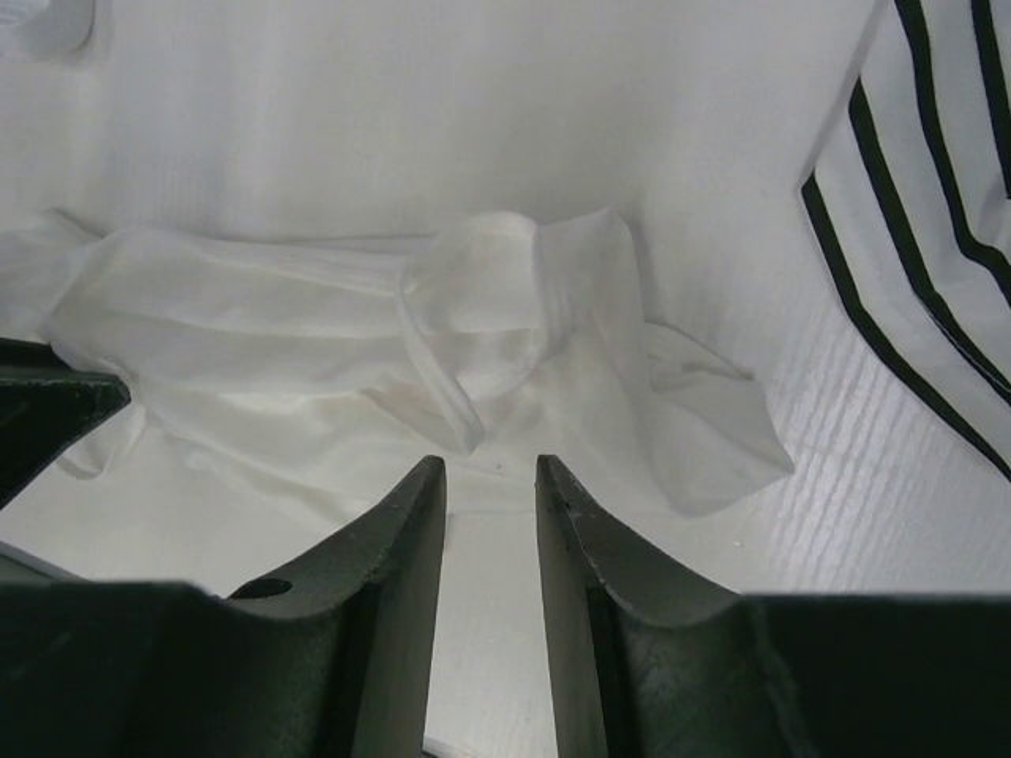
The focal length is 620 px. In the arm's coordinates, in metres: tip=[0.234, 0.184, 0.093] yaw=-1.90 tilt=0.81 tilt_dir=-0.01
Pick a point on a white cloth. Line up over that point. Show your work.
White cloth: pixel (304, 370)
Spot straight below the gripper: (544, 428)
Gap right in the picture ~ -0.087 m
Gap up in the picture ~ 0.016 m
Picture right, in the arm's axes = (cos(yaw), sin(yaw)) = (cos(-1.90), sin(-1.90)) = (-0.323, -0.946)
Picture up, in the arm's axes = (-sin(yaw), cos(yaw)) = (0.946, -0.323)
Move = gap right * picture right + gap up * picture up = -0.087 * (-0.323, -0.946) + 0.016 * (0.946, -0.323) = (0.043, 0.077) m
Goal = tip + move = (0.234, 0.184) + (0.043, 0.077) = (0.277, 0.261) m
Distance to move = sqrt(0.043**2 + 0.077**2) = 0.088 m
Already lined up (within 0.02 m)? 0.088 >= 0.02, so no
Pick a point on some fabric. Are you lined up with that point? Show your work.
Fabric: pixel (907, 188)
Spot straight below the gripper: (544, 428)
Gap right in the picture ~ 0.103 m
Gap up in the picture ~ 0.073 m
Picture right, in the arm's axes = (cos(yaw), sin(yaw)) = (cos(-1.90), sin(-1.90)) = (-0.323, -0.946)
Picture up, in the arm's axes = (-sin(yaw), cos(yaw)) = (0.946, -0.323)
Move = gap right * picture right + gap up * picture up = 0.103 * (-0.323, -0.946) + 0.073 * (0.946, -0.323) = (0.036, -0.121) m
Goal = tip + move = (0.234, 0.184) + (0.036, -0.121) = (0.270, 0.063) m
Distance to move = sqrt(0.036**2 + (-0.121)**2) = 0.126 m
Lined up (within 0.02 m)? 0.126 >= 0.02, so no
